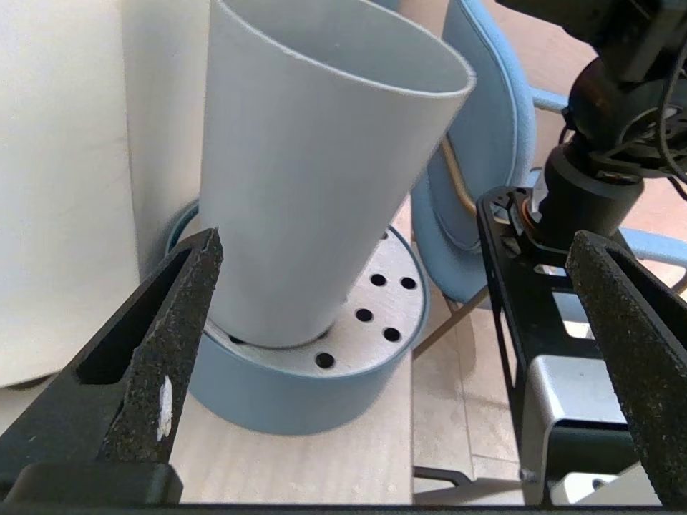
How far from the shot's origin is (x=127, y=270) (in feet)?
0.576

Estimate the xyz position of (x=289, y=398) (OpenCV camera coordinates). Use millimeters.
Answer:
(-21, 56, 185)

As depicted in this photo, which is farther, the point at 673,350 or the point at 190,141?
the point at 190,141

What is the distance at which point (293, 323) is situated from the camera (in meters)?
0.170

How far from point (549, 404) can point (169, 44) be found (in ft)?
1.000

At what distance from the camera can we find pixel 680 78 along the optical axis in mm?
316

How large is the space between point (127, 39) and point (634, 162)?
370 millimetres

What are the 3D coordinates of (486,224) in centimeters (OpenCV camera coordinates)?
(14.4, -3.4, 47.0)

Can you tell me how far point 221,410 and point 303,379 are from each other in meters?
0.048

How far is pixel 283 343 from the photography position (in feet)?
0.588

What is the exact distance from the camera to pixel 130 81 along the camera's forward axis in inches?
5.22

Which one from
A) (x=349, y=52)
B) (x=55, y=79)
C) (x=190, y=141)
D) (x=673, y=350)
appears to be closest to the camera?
(x=673, y=350)

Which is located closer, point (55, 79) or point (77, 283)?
point (55, 79)

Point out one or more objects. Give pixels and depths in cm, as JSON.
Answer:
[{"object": "cup", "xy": [316, 179], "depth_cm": 12.3}, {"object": "perforated drip tray", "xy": [295, 400], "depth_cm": 18.6}]

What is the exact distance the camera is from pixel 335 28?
0.147 meters

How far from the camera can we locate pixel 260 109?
114mm

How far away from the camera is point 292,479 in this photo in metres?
0.194

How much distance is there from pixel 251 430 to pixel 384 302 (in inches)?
3.20
